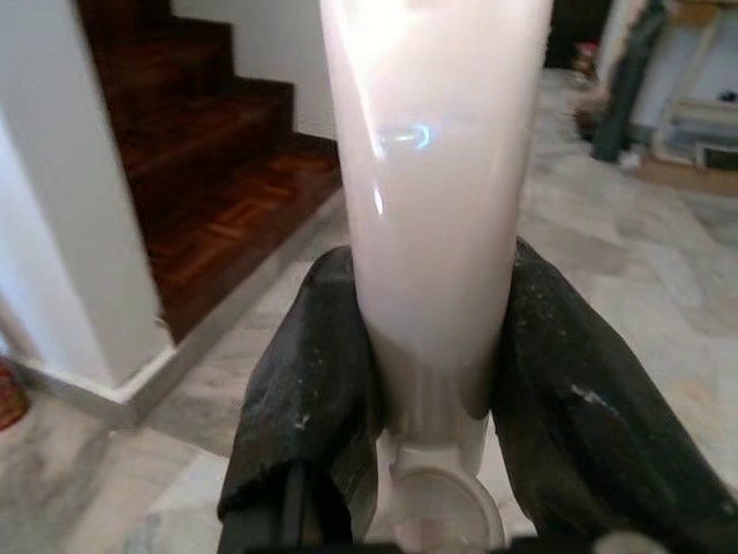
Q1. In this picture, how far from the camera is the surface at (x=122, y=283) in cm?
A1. About 83.3 cm.

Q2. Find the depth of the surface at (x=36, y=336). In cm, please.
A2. Looks like 88.2 cm.

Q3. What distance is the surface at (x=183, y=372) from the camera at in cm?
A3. It's roughly 104.9 cm from the lens.

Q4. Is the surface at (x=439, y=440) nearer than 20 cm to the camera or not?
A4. Yes.

